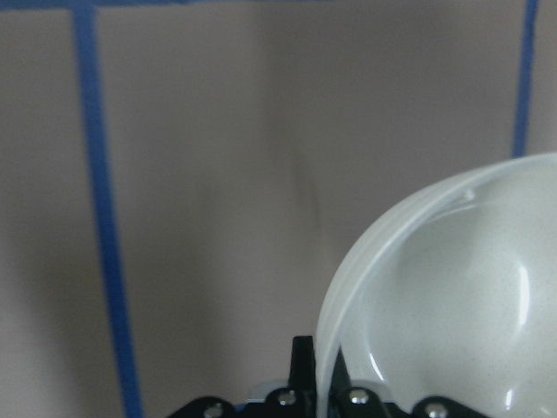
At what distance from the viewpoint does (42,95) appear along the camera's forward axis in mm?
196

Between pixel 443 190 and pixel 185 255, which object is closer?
pixel 443 190

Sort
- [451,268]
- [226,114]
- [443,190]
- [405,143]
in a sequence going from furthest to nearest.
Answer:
1. [405,143]
2. [226,114]
3. [451,268]
4. [443,190]

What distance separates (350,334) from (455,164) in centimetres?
12.9

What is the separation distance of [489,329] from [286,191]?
11.8 centimetres

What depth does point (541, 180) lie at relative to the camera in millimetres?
152

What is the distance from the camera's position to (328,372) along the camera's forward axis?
0.422ft

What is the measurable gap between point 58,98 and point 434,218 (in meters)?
0.180

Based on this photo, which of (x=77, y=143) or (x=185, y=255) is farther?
(x=185, y=255)

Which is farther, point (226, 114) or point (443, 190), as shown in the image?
point (226, 114)

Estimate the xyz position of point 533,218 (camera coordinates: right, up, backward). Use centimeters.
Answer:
(10.1, -0.4, -16.4)

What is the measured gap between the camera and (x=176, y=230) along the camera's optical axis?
0.726 feet

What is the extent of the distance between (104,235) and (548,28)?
277mm

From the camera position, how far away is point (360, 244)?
164 mm

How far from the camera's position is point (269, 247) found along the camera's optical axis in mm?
234

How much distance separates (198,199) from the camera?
0.221 m

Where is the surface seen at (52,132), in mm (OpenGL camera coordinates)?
(-108, 37, -200)

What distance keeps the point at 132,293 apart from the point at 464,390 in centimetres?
16.8

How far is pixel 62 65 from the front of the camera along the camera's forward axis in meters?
0.195

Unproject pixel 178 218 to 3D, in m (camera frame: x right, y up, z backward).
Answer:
(-0.052, -0.005, -0.220)

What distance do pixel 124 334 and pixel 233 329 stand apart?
59mm

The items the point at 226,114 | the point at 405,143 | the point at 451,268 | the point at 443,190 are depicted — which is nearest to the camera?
the point at 443,190

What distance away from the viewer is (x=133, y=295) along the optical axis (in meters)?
0.224
